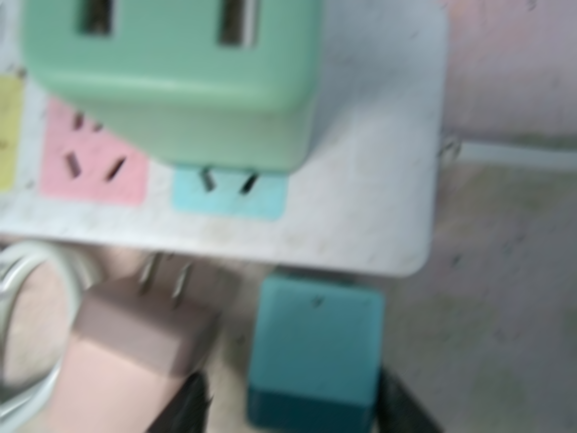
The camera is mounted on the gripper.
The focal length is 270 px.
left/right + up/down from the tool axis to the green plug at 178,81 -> 1 inch left, 3 inches up.
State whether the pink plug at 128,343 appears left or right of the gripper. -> Left.
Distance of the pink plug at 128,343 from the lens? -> 3 inches.
